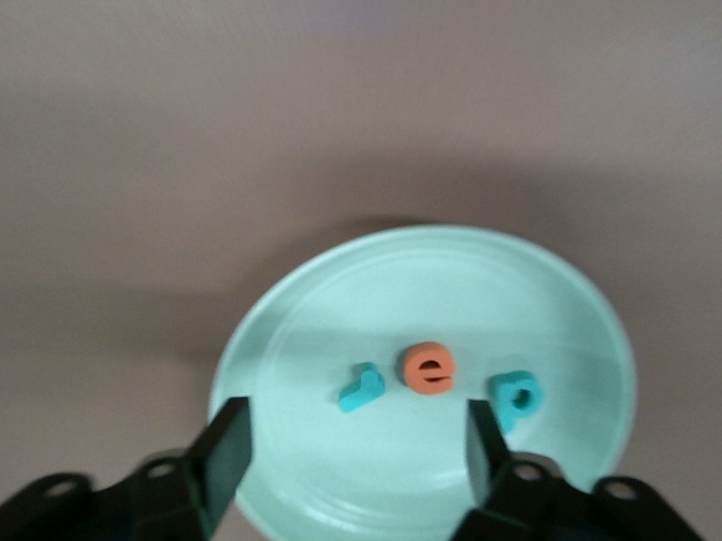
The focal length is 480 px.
From the wrist camera view, how far is the green plate located at x=378, y=472 from the fingertips? In centimetres, please.
12 cm
